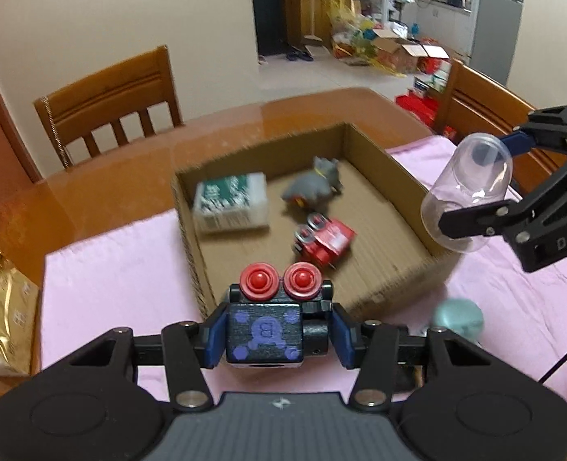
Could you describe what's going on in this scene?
Black robotic grippers are handling objects over a wooden table partly covered by a pale pink cloth. An open box on the table holds a few small items, and one gripper on the right holds a clear container. More boxes and bags are piled on the floor in the background.
please estimate depth for the spot at (263, 333)
About 121 millimeters
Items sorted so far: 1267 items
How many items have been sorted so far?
1267 items
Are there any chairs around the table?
Yes, there are wooden chairs by the table.
Distance of the cardboard box at (407, 180) relative to the spot at (263, 333)?
About 269 millimeters
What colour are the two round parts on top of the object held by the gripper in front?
Red
